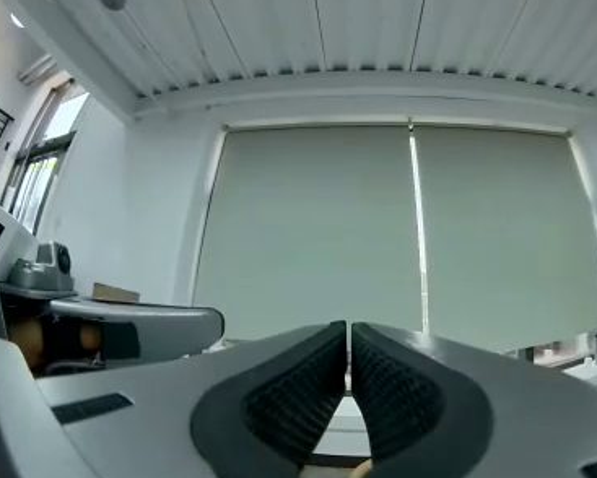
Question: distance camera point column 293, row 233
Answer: It's roughly 1.95 m from the lens.

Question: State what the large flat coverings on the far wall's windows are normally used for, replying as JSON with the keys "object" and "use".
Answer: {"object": "roller blinds", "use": "covering windows to block light and give privacy"}

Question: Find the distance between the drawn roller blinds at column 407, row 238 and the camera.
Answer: That's 1.73 m.

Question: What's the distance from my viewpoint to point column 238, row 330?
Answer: About 1.90 m from the camera.

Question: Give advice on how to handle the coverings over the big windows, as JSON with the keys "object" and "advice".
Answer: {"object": "roller blinds", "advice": "Raise or lower them gently and evenly, and avoid pinching or poking the material with the gripper."}

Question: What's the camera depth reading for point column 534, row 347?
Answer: About 1.33 m.

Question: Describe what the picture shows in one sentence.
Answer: A gripper with dark, textured fingertips nearly touching points towards large windows covered by pale grey-green roller blinds, in a white room with a ribbed ceiling and another window on the left.

